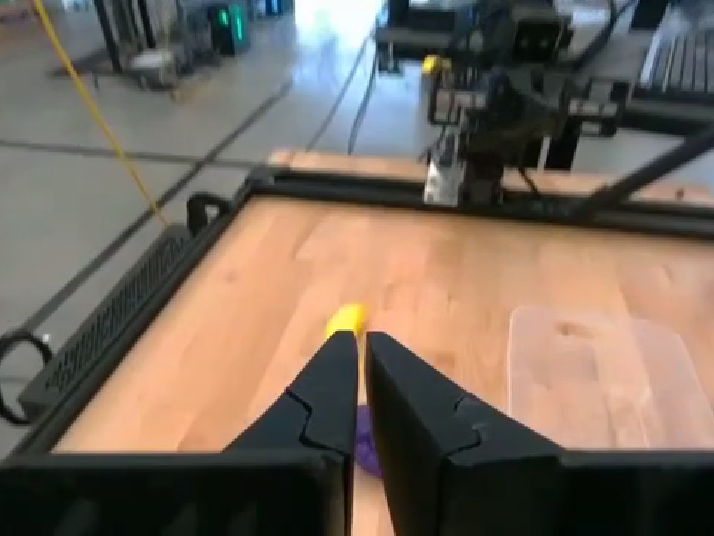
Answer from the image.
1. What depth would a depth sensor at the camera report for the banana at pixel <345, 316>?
52 cm
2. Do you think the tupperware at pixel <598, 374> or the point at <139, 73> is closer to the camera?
the tupperware at pixel <598, 374>
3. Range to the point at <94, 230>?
229 cm
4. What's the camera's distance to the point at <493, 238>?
70 cm
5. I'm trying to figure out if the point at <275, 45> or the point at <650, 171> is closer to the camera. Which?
the point at <650, 171>
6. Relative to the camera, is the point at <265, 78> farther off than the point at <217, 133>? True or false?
true
